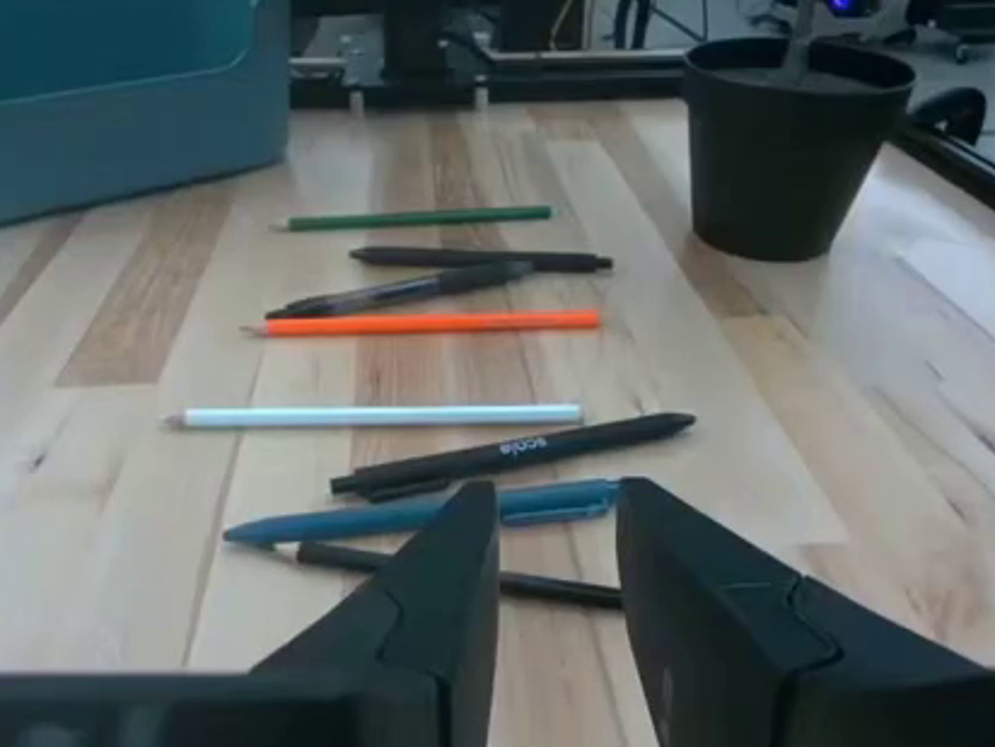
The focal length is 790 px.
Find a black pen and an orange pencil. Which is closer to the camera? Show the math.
Black pen: pixel (419, 475), depth ≈ 29.3 cm
Orange pencil: pixel (409, 322), depth ≈ 38.0 cm
Compare the depths: 29.3 < 38.0
Closer to the camera: black pen
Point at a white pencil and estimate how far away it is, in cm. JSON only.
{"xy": [520, 414], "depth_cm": 32.3}
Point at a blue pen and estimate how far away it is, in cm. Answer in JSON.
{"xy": [568, 501], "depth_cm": 28.1}
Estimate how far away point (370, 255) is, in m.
0.44
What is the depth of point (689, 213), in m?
0.50
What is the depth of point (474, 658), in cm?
7.3
